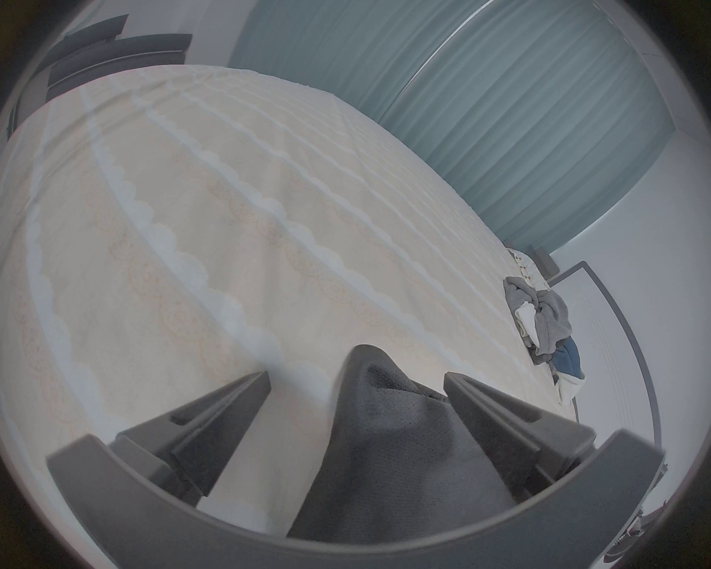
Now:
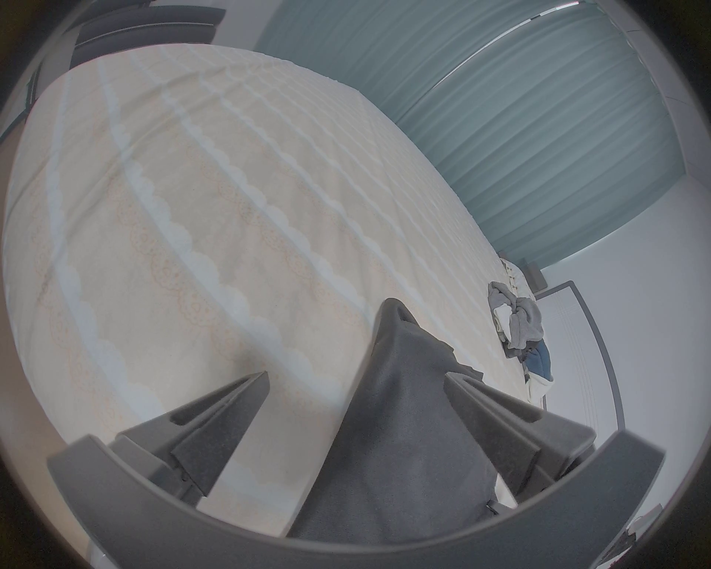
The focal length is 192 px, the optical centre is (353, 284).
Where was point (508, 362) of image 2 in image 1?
[535, 367]
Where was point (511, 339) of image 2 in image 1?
[539, 344]
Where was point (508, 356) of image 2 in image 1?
[535, 362]
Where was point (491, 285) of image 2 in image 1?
[506, 281]
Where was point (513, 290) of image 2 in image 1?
[529, 282]
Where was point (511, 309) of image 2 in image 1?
[534, 307]
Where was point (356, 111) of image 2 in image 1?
[326, 108]
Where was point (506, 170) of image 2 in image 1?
[499, 154]
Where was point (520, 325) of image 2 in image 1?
[548, 325]
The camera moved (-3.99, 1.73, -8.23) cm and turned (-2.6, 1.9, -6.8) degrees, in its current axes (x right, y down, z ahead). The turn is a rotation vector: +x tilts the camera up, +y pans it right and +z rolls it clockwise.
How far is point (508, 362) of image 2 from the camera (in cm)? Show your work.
In image 1: (535, 367)
Lens distortion: too large to triangulate
Depth ≈ 43.0 cm
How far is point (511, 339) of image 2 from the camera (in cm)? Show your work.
In image 1: (539, 344)
Lens distortion: too large to triangulate
Depth ≈ 39.9 cm
